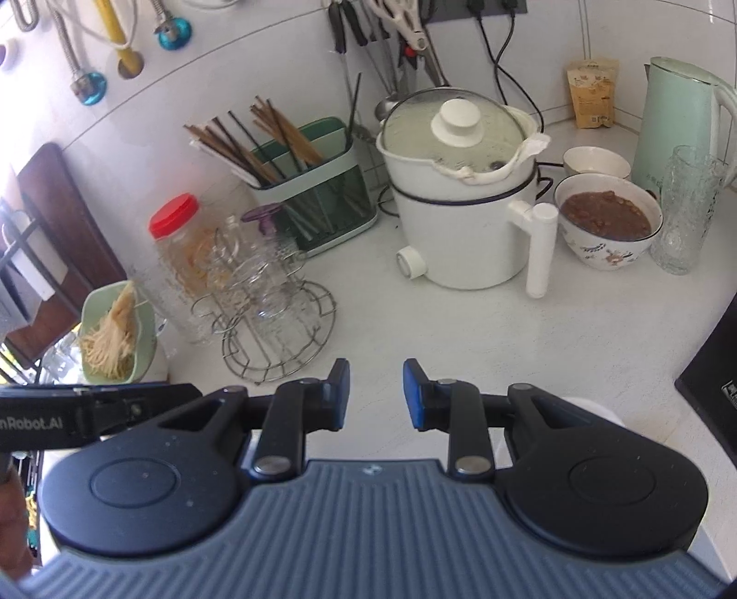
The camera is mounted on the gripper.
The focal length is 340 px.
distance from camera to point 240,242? I'd say 0.399 meters.
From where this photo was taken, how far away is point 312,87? That's 0.474 meters.
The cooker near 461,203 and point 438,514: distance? Around 0.301 meters.
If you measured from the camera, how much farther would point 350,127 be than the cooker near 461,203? It's 0.132 meters farther away.
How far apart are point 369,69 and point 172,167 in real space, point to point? roughly 0.350 meters
